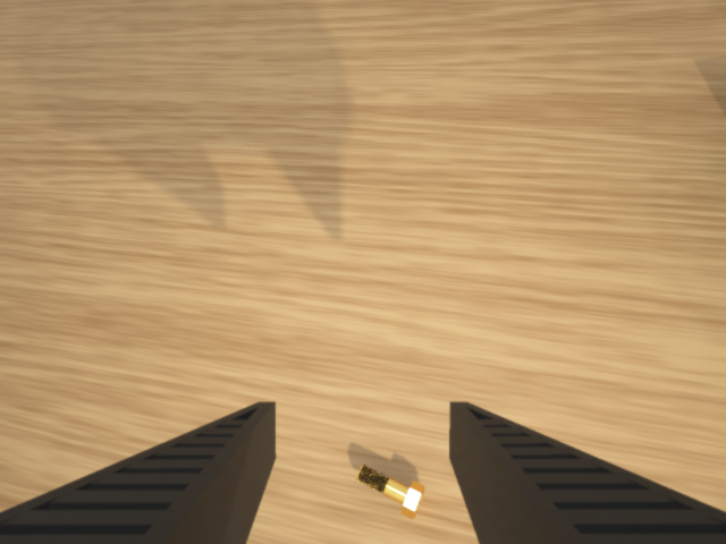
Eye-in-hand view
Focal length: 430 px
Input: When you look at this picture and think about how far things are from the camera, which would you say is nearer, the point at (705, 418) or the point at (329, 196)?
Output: The point at (705, 418)
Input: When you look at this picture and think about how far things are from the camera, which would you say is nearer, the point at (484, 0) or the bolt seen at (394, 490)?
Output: The bolt seen at (394, 490)
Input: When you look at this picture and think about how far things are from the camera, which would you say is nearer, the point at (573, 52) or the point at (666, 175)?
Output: The point at (666, 175)
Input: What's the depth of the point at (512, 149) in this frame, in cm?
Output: 27.7 cm
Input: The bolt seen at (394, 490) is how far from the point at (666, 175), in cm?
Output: 23.3 cm
